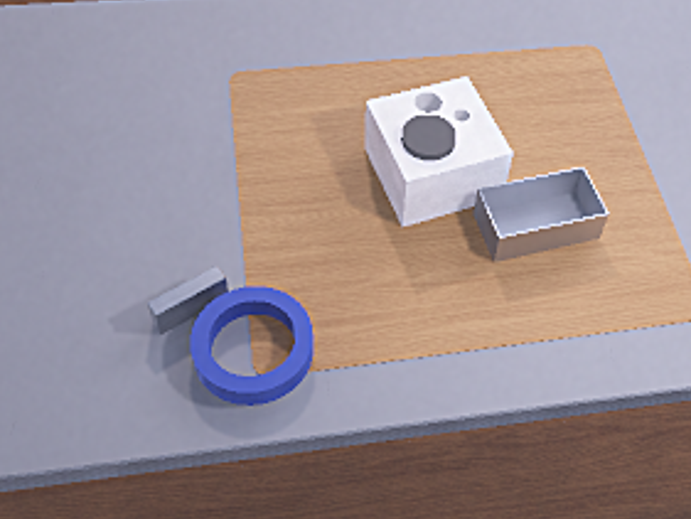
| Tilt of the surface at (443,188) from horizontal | 90° |
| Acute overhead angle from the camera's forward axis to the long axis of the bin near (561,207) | 75° |
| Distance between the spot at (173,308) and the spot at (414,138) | 11 in |
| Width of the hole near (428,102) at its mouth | 1 in |
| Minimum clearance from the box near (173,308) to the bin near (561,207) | 10 in |
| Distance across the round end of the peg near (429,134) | 2 in |
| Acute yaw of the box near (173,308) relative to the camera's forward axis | 55° |
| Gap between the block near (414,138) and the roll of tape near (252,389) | 6 in |
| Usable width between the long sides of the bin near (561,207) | 2 in |
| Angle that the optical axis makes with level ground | 56° |
